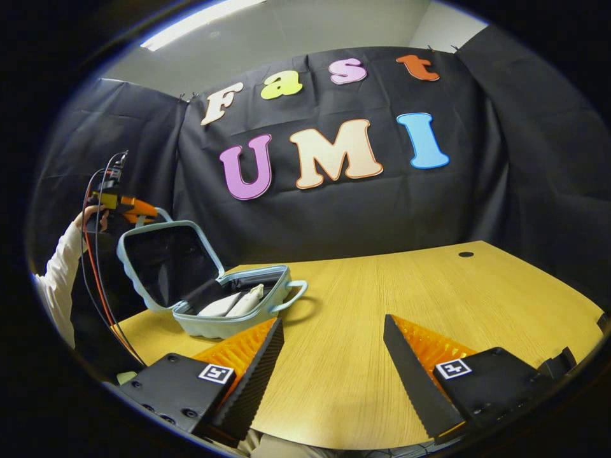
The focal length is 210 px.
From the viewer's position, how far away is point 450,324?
0.820 ft

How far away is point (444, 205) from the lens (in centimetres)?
72.3

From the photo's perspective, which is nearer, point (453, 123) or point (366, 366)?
point (366, 366)

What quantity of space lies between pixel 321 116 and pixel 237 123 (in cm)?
47.2

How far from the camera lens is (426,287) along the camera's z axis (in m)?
0.414

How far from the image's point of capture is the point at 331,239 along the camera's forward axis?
0.892m

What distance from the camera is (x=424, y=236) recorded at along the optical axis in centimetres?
76.8

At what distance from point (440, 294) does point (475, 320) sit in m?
0.136

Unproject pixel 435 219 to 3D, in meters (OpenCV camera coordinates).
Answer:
(0.555, -0.050, 0.745)

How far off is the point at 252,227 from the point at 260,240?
85 millimetres

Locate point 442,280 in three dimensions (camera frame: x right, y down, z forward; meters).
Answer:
(0.355, 0.153, 0.428)

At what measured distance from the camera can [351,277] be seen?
0.614m

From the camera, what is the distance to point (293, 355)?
28.2cm

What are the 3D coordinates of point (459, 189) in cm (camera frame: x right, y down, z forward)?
(67.0, -21.1, 68.9)

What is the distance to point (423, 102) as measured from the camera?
2.240 feet

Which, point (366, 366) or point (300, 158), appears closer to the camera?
point (366, 366)

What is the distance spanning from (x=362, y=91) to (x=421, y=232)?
0.856 metres

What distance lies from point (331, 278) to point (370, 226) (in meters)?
0.339

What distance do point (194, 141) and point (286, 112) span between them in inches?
23.24

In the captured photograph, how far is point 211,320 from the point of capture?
1.091ft
